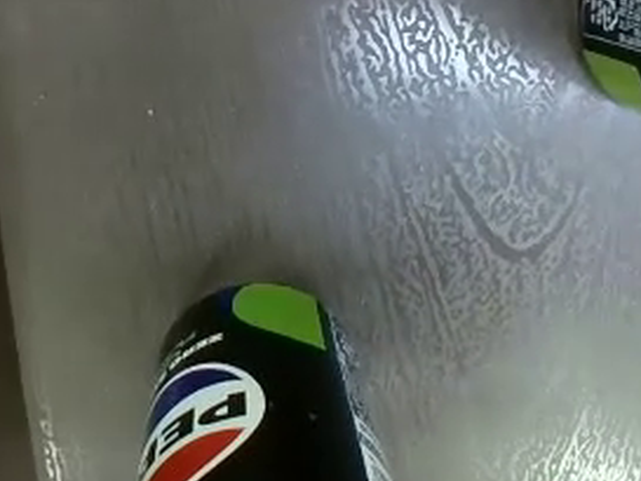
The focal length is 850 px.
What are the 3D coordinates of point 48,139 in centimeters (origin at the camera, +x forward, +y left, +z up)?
(20.1, 6.6, 2.5)

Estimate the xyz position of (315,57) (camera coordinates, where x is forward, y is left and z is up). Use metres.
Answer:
(0.201, 0.001, 0.044)

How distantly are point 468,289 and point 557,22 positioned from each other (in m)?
0.07

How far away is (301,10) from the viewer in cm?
19.7

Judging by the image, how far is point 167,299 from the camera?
218 mm

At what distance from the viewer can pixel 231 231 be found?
0.700 ft

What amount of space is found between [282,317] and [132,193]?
50 mm

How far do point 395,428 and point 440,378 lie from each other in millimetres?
20

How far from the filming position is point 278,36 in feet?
0.65

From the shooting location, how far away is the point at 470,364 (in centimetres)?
23.4

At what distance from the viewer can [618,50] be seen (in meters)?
0.18

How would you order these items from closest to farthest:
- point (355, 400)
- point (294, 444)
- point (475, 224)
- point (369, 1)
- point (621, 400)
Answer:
point (294, 444) → point (355, 400) → point (369, 1) → point (475, 224) → point (621, 400)

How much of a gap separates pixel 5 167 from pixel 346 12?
0.09 meters

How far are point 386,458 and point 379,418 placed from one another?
14 millimetres

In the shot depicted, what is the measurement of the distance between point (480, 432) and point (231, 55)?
0.13 m

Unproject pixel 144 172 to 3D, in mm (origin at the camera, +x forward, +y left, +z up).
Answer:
(206, 43, 17)

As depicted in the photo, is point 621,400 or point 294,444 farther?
point 621,400

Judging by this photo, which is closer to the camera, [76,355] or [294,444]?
[294,444]

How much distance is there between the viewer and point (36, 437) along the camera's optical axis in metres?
0.23

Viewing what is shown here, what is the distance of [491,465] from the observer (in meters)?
0.25

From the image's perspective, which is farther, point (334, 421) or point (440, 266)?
point (440, 266)

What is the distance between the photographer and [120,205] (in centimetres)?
20.8

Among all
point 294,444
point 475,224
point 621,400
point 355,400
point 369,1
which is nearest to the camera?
point 294,444
